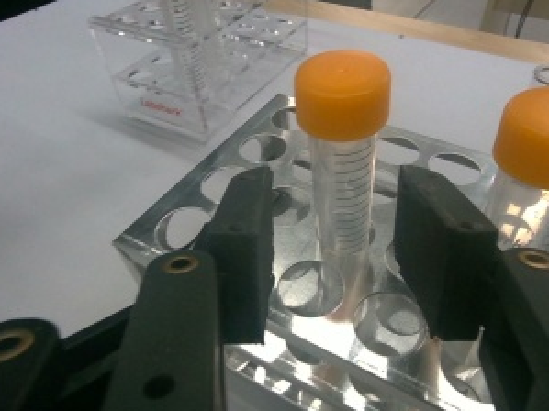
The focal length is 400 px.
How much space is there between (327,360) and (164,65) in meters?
0.22

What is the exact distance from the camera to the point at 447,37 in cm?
42.9

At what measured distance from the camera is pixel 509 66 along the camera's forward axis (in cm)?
33.6

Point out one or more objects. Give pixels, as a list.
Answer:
- clear plastic rack [193,70]
- orange-capped tube [342,156]
- metal rack [193,224]

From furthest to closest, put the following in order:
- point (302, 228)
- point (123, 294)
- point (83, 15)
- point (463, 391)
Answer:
point (83, 15) → point (123, 294) → point (302, 228) → point (463, 391)

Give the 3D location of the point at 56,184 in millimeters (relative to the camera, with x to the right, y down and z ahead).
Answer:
(-138, -13, 265)

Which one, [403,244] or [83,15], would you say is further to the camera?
[83,15]

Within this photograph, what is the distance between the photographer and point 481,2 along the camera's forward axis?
225.4 cm

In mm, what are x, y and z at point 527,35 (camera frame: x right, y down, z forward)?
(861, -578, 1279)

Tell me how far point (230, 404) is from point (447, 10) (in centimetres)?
257.2

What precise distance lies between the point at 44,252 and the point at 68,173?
6.6 cm

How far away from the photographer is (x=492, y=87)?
0.31m

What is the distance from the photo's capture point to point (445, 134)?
27.5 centimetres

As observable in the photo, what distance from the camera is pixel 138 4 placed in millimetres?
286

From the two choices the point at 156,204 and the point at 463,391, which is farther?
the point at 156,204

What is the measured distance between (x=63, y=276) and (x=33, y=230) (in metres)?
0.04

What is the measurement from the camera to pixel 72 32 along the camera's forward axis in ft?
1.42

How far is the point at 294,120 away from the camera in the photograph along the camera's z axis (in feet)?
0.57
